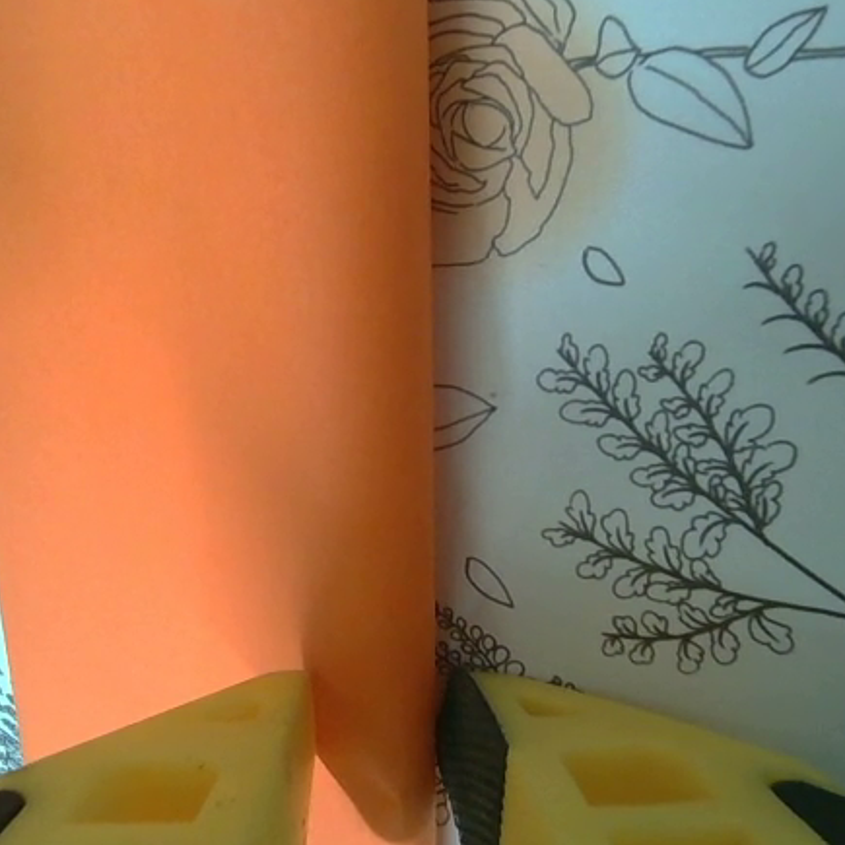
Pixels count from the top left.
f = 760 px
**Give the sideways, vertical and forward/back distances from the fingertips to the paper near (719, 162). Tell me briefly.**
About 27 millimetres right, 64 millimetres up and 2 millimetres back.

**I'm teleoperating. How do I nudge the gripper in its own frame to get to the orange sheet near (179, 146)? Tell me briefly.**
You'd move 25 millimetres left, 63 millimetres up and 23 millimetres forward.

